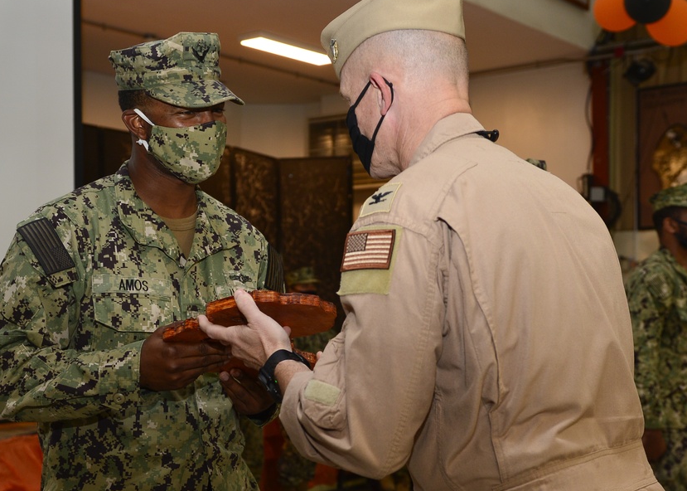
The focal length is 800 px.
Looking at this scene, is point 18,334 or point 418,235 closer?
point 418,235

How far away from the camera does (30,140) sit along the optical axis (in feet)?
9.57

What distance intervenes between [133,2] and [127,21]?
47 cm

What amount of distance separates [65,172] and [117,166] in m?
2.25

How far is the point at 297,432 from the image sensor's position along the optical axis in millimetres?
1293

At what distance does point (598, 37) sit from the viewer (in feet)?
22.4

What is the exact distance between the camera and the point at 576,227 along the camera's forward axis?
133 cm

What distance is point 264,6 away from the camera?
5.47m

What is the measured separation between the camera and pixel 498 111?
24.2ft

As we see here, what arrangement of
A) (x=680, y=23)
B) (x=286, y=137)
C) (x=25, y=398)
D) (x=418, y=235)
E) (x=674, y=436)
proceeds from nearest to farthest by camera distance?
1. (x=418, y=235)
2. (x=25, y=398)
3. (x=674, y=436)
4. (x=680, y=23)
5. (x=286, y=137)

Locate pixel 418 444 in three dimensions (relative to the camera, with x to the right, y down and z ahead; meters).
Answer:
(0.13, 0.33, 1.32)

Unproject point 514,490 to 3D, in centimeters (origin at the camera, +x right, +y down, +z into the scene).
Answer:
(27, 38, 124)

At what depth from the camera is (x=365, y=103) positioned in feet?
4.81

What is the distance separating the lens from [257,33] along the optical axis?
240 inches

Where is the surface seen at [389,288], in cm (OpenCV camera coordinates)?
(7, 6, 121)

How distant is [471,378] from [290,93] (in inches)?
283

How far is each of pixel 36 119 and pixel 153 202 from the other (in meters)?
1.20

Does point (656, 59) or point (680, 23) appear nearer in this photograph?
point (680, 23)

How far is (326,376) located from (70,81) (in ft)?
7.16

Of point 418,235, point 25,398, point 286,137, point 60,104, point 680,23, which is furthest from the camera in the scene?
point 286,137

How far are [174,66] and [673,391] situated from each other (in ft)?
10.3

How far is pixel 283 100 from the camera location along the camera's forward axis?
8518mm

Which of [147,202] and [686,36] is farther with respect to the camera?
[686,36]
